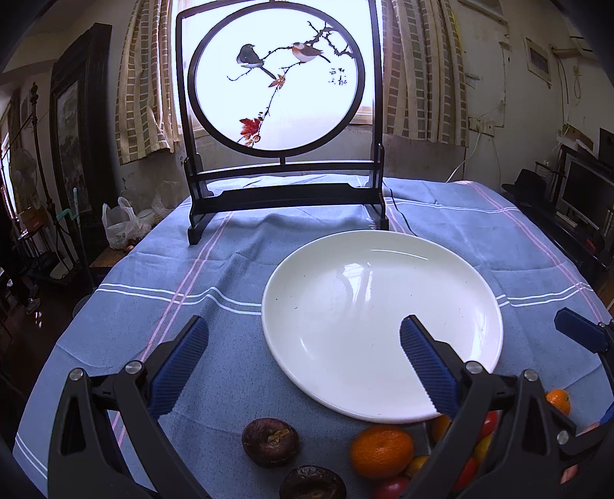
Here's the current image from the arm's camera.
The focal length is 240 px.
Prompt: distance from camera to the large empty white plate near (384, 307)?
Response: 24.5 cm.

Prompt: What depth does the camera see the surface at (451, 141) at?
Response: I'd say 78.5 cm.

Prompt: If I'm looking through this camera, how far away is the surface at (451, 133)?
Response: About 76.7 cm from the camera.

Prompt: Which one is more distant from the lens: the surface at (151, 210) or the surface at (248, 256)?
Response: The surface at (151, 210).

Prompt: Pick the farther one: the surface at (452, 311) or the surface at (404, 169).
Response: The surface at (404, 169) is the more distant one.

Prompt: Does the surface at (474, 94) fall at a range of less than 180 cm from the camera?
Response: Yes.

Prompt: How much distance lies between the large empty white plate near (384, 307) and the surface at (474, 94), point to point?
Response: It comes to 126.0 cm.

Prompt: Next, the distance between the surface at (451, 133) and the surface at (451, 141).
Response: The distance is about 3.3 cm.

